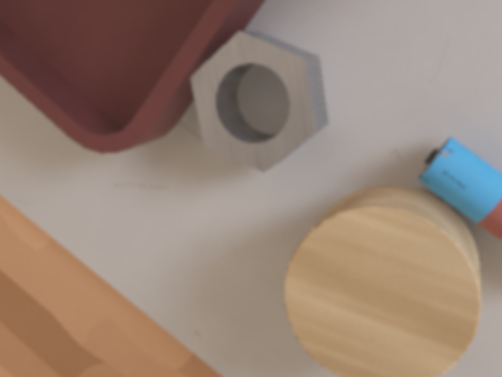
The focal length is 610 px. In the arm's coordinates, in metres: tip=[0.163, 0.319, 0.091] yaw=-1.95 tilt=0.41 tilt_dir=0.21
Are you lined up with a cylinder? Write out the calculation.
Cylinder: pixel (385, 287)
Where the gripper would land: (321, 262)
Error right in the picture ≈ 0.017 m
Error up in the picture ≈ -0.005 m
Picture right, in the arm's axes = (cos(yaw), sin(yaw)) = (cos(-1.95), sin(-1.95)) = (-0.370, -0.929)
Picture up, in the arm's axes = (-sin(yaw), cos(yaw)) = (0.929, -0.370)
Move = error right × picture right + error up × picture up = 0.017 × (-0.370, -0.929) + (-0.005) × (0.929, -0.370) = (-0.011, -0.014) m
Target = tip + move = (0.163, 0.319) + (-0.011, -0.014) = (0.152, 0.305) m
Length of the move = √((-0.011)² + (-0.014)²) = 0.018 m
Lined up (within 0.02 m)? 0.018 < 0.02, so yes
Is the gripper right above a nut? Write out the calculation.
Nut: pixel (226, 110)
Where the gripper would land: (321, 262)
Error right in the picture ≈ -0.032 m
Error up in the picture ≈ 0.036 m
Picture right, in the arm's axes = (cos(yaw), sin(yaw)) = (cos(-1.95), sin(-1.95)) = (-0.370, -0.929)
Picture up, in the arm's axes = (-sin(yaw), cos(yaw)) = (0.929, -0.370)
Move = error right × picture right + error up × picture up = -0.032 × (-0.370, -0.929) + 0.036 × (0.929, -0.370) = (0.045, 0.016) m
Target = tip + move = (0.163, 0.319) + (0.045, 0.016) = (0.208, 0.335) m
Length of the move = √(0.045² + 0.016²) = 0.048 m
Lined up (within 0.02 m)? 0.048 ≥ 0.02, so no
